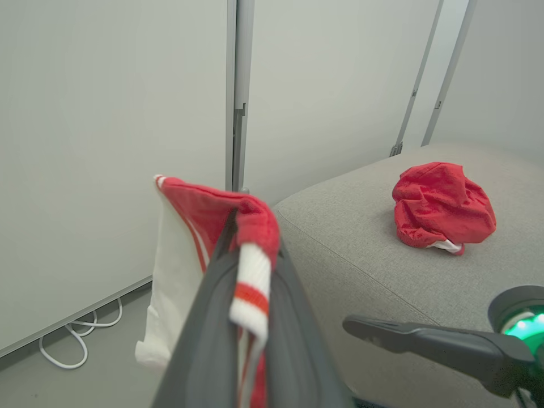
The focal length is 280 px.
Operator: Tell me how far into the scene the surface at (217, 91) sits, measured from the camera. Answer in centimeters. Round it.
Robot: 65 centimeters
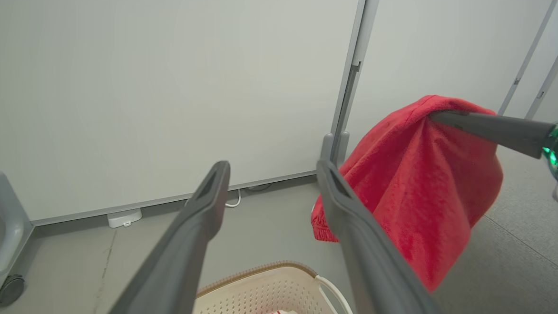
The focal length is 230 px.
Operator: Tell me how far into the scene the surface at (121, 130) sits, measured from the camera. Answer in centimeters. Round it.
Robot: 58 centimeters
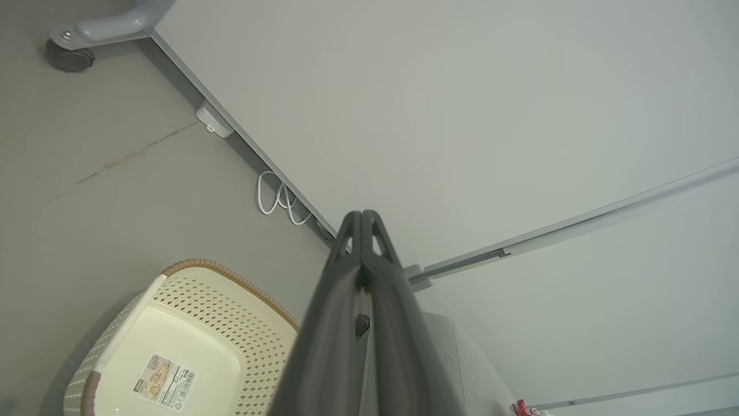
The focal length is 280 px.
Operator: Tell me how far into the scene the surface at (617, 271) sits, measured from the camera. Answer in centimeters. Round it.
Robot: 85 centimeters
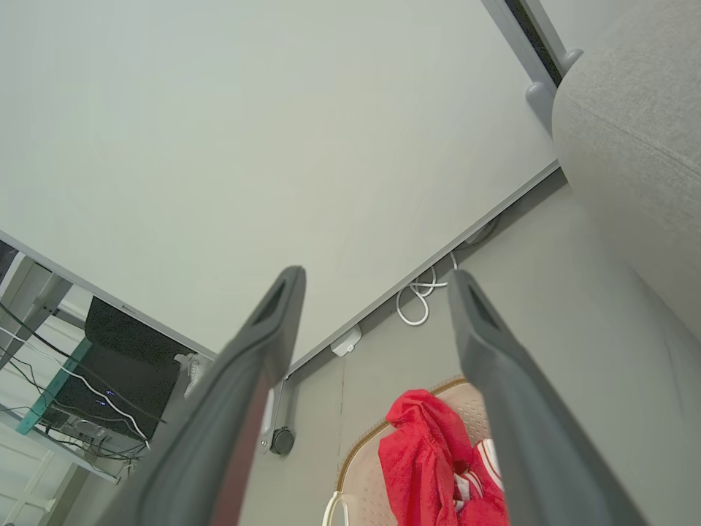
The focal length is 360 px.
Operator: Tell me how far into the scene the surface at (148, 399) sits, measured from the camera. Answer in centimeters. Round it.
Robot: 181 centimeters
